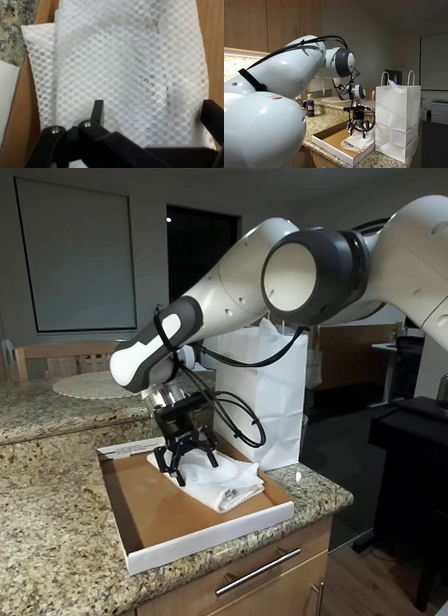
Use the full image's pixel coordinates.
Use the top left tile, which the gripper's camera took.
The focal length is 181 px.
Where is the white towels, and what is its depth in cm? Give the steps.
Pixel: (129, 62)
Endpoints: (33, 73), (207, 73)
Size in the image = 207 - 33 = 174 px
True size ~ 15.9 cm
Distance = focal length * true size / size in the image = 181 * 15.9 / 174 = 16.5 cm
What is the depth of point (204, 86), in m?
0.157
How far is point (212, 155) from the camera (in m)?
0.090
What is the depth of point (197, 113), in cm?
15.2
